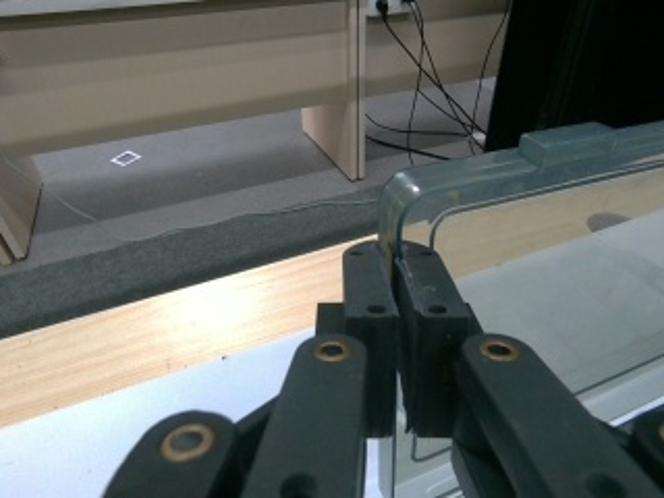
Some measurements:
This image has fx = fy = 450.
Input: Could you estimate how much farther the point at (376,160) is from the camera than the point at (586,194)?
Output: Taking the point at (586,194) as the reference, the point at (376,160) is farther away by 177.9 centimetres.
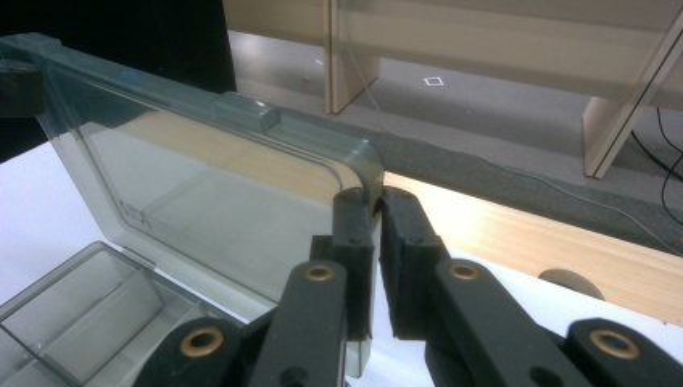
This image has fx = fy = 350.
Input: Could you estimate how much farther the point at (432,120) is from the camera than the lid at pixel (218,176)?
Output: Taking the lid at pixel (218,176) as the reference, the point at (432,120) is farther away by 159.3 centimetres.
